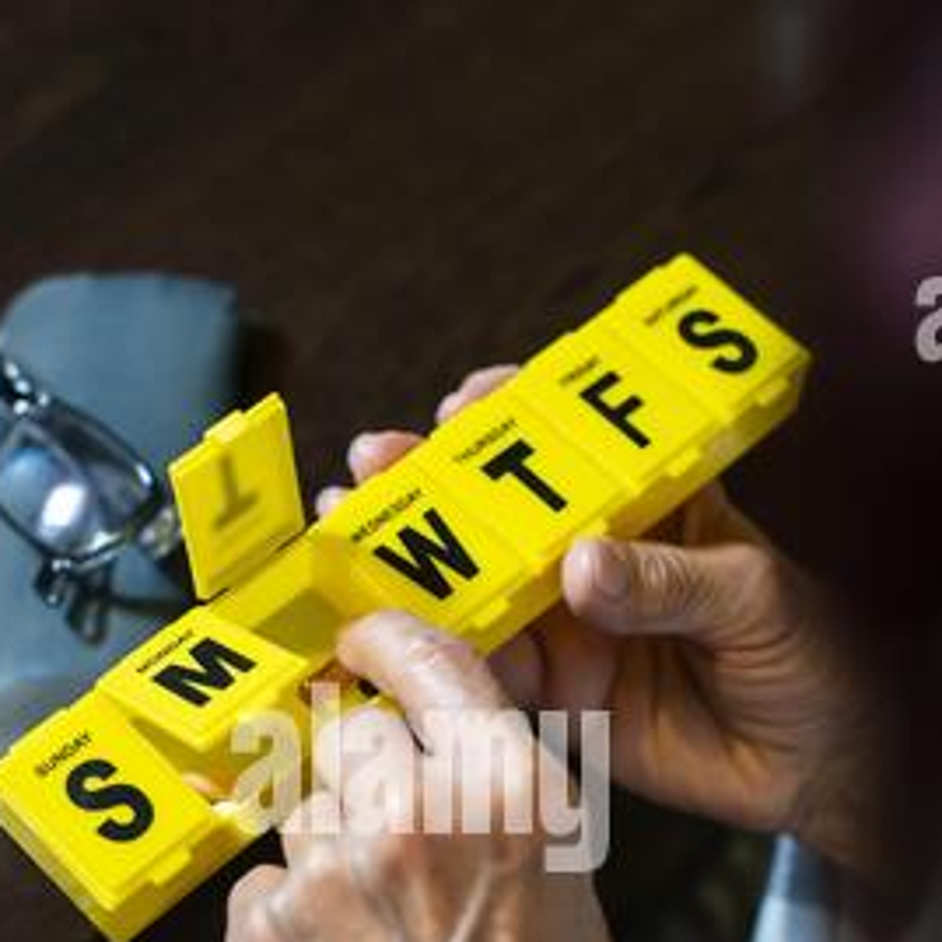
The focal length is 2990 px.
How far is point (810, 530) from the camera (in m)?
0.771
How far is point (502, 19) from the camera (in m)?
0.776
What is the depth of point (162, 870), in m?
0.591
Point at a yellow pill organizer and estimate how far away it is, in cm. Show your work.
Location: (365, 558)
Endpoints: (8, 831), (751, 306)
Size in the image = sqrt((751 - 8)^2 + (831 - 306)^2) = 910 px
Real size: about 19.0 cm
Distance from the camera = focal length * real size / size in the image = 2990 * 19.0 / 910 = 62.4 cm
